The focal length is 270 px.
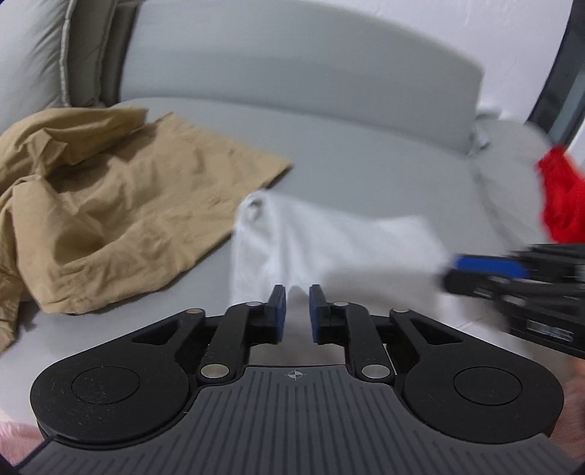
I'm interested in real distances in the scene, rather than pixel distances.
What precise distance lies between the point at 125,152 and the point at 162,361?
36.8 cm

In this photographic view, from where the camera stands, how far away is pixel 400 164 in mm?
451

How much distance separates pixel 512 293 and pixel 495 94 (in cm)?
87.5

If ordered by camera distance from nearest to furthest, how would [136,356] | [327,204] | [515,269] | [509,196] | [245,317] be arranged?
[136,356] → [245,317] → [515,269] → [327,204] → [509,196]

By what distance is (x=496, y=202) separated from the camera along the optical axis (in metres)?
0.46

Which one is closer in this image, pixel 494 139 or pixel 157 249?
pixel 157 249

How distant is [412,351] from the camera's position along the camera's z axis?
2.73 inches

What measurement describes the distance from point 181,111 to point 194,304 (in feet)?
1.38

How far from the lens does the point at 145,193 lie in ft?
0.83

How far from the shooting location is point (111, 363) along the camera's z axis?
54mm

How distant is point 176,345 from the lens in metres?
0.07

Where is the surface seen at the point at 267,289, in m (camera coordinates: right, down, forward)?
(-0.022, 0.041, 0.185)

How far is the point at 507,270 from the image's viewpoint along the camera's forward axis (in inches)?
5.65

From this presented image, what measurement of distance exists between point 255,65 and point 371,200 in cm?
40.5

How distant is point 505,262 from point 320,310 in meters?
0.14

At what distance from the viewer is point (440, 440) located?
0.04 m

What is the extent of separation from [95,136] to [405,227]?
1.298ft

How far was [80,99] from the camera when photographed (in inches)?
17.00

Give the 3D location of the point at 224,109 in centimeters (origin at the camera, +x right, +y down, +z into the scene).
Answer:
(-14.8, -23.8, 49.3)

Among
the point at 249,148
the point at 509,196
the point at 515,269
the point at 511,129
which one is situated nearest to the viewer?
the point at 515,269

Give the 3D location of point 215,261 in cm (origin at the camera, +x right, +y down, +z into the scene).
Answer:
(-7.4, 2.8, 23.2)

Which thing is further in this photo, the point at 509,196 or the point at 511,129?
the point at 511,129
